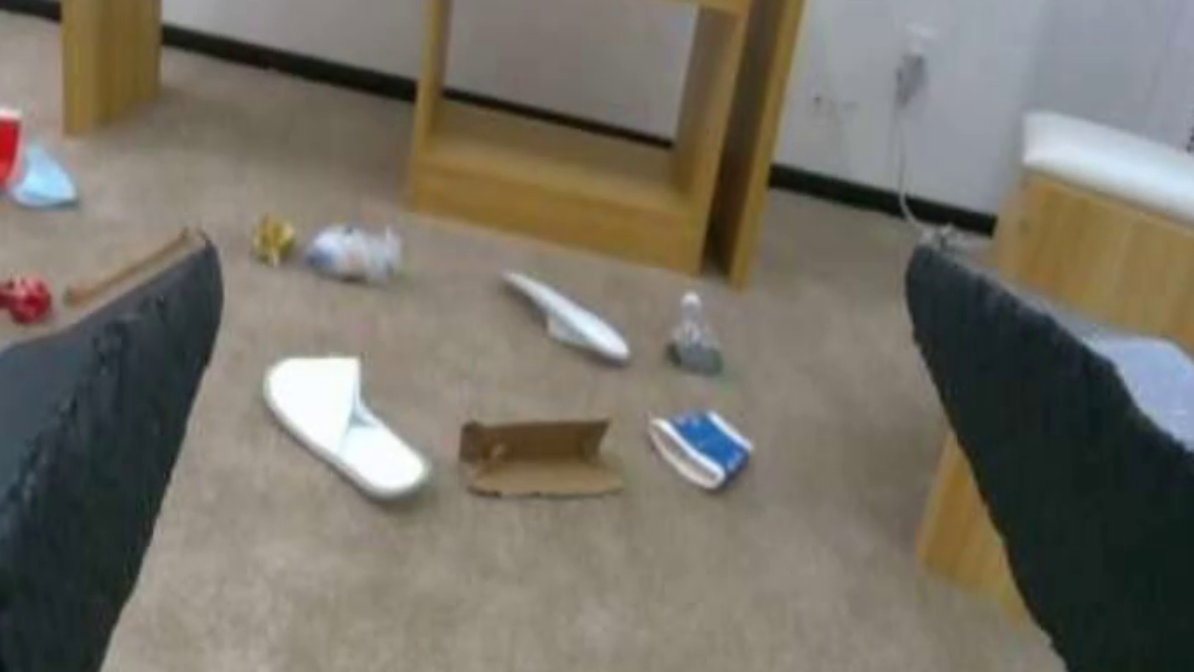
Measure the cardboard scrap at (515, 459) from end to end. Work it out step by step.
Physical size: about 19.1 cm
Endpoints: (460, 460), (603, 458)
Size in the image = sqrt((603 - 460)^2 + (460 - 458)^2) = 143 px
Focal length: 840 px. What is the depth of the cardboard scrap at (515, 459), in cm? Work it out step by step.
Depth = focal length * physical size / size in the image = 840 * 19.1 / 143 = 112.2 cm
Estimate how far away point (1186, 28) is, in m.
1.532
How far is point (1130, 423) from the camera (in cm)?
8.5
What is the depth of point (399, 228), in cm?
157.7
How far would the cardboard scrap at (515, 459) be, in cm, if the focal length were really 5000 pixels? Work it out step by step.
Depth = focal length * physical size / size in the image = 5000 * 19.1 / 143 = 667.8 cm
